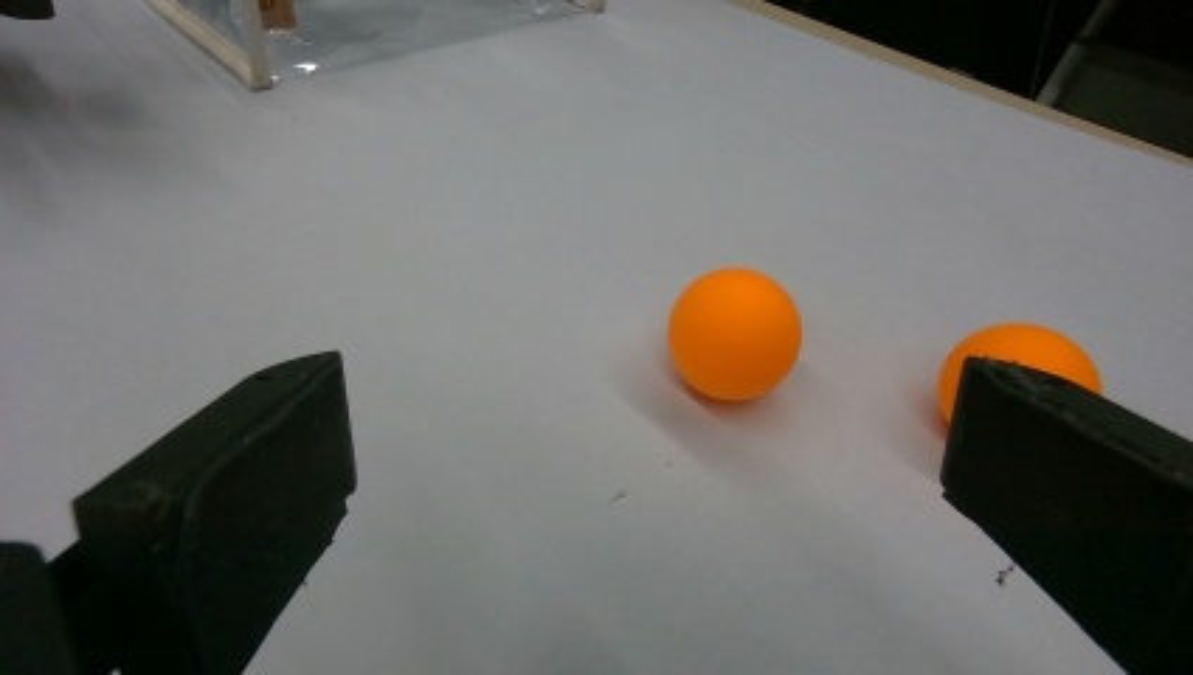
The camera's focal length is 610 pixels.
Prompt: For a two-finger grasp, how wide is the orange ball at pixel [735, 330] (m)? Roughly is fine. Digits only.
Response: 0.04

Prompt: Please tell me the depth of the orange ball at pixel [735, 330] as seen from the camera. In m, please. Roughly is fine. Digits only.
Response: 0.17

